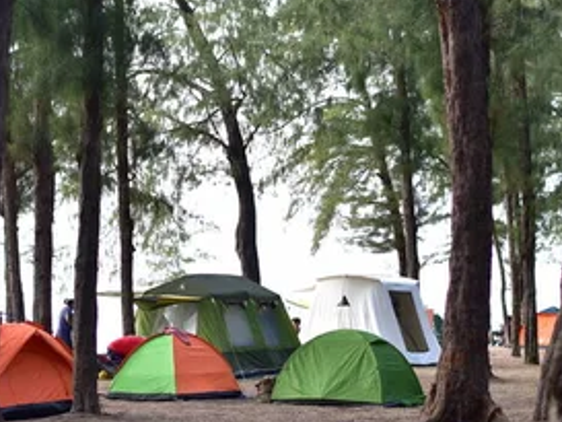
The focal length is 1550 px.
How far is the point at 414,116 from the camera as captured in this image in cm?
3253

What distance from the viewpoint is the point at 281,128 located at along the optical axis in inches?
1293

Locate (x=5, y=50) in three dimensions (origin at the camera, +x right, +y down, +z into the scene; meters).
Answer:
(-1.76, -1.02, 9.90)

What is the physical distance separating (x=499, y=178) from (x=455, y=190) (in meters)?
17.7

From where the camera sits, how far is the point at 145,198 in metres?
31.5

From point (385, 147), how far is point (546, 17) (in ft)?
33.9

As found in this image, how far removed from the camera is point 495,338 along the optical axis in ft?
180

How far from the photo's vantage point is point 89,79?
1739 cm

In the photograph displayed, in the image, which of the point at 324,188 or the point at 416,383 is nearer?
the point at 416,383

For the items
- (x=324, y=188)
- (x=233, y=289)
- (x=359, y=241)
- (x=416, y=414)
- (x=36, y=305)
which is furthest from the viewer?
(x=359, y=241)

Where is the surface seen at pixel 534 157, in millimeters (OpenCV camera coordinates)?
(5603, -1184, 34303)

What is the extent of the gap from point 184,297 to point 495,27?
26.8 ft

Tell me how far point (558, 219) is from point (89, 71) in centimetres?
2694

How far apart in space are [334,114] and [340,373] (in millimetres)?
12678

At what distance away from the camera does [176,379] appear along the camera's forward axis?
21.7 metres

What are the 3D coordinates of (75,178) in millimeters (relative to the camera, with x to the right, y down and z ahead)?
(-4223, -675, 31790)

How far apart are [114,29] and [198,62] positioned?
42.3 feet

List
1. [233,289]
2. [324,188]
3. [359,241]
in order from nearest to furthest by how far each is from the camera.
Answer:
1. [233,289]
2. [324,188]
3. [359,241]

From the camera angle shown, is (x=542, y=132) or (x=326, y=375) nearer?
(x=326, y=375)

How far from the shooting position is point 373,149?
33.2 meters

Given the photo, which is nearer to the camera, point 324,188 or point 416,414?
point 416,414

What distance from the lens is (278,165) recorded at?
34.1 m

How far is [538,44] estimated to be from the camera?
22.5 meters
